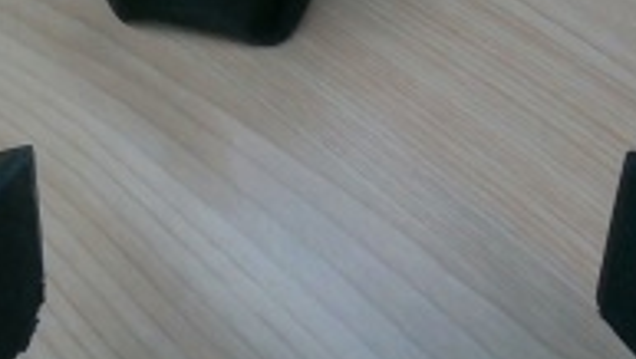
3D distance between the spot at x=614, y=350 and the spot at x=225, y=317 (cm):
8.0
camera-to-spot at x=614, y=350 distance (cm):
15.3
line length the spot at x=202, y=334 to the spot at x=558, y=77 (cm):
11.8
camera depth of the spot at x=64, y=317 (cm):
15.3
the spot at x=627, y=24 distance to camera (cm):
21.3
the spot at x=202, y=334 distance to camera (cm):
15.2
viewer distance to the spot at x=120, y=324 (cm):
15.3
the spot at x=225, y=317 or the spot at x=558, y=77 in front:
spot at x=225, y=317
